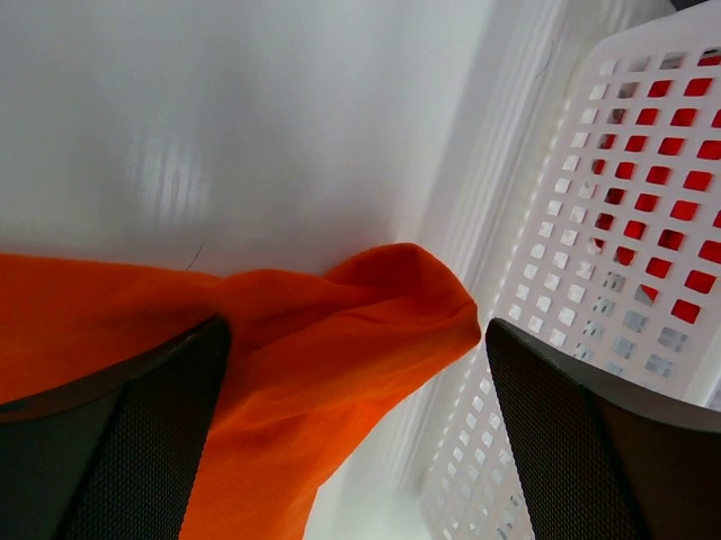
How far from the camera would you say the surface at (670, 407) is (mm)?
Answer:
73 mm
Depth estimate for the surface at (81, 172), please. [mm]
Answer:
114 mm
the camera and the surface at (607, 162) more than 80 mm apart?
Answer:
Yes
Is the surface at (39, 190) further back in the scene than the surface at (429, 178)?
Answer:
No
What distance separates the surface at (397, 159) from the camera (mm)?
Answer:
170 mm
